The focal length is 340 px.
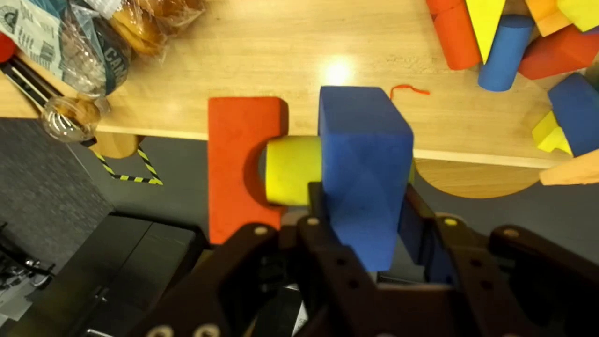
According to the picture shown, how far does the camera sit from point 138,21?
0.457m

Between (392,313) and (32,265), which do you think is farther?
(32,265)

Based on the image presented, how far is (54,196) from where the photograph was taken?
3136 millimetres

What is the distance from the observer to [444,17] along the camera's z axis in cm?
37.6

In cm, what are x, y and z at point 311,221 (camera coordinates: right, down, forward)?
(0.4, 1.9, 12.4)

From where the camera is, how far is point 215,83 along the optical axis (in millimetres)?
595

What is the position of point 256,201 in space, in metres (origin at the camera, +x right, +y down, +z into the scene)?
(-0.022, 0.017, 0.175)

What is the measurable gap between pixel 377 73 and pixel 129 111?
523mm

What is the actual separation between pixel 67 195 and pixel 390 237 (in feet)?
11.656

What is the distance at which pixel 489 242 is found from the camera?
0.398ft

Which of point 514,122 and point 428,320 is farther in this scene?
point 514,122

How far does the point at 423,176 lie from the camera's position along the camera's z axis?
968mm

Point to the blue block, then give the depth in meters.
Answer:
(367, 178), 0.148 meters

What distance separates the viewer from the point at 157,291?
92.15 inches

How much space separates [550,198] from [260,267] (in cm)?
197.0

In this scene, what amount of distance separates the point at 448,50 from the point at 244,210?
343 mm

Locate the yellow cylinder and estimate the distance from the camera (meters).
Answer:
(294,170), 0.167 meters

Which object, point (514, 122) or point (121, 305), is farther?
point (121, 305)

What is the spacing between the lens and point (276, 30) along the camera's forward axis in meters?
0.491
